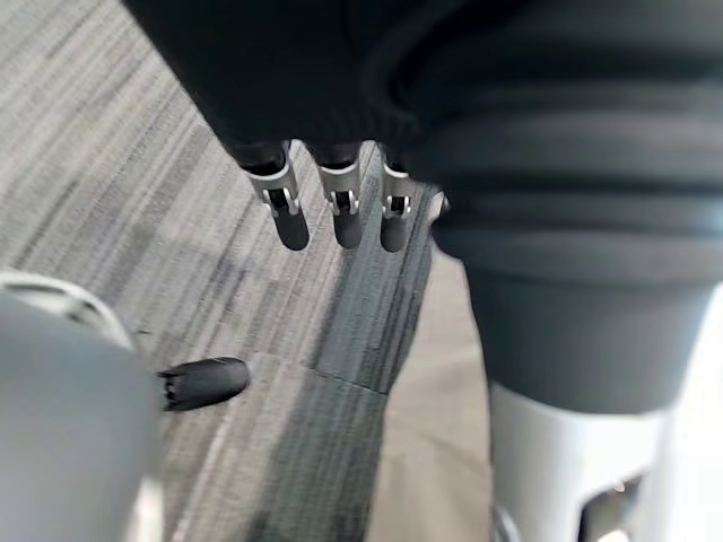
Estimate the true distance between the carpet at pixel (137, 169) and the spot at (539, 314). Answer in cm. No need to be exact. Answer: I get 60 cm.
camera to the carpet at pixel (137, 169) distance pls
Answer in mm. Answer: I'd say 499 mm.
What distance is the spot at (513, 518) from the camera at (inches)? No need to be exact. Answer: Maybe 3 in.
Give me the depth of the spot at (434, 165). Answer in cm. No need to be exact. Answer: 6 cm, roughly.
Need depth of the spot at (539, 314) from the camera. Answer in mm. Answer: Approximately 61 mm.
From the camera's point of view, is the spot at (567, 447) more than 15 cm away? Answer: nope
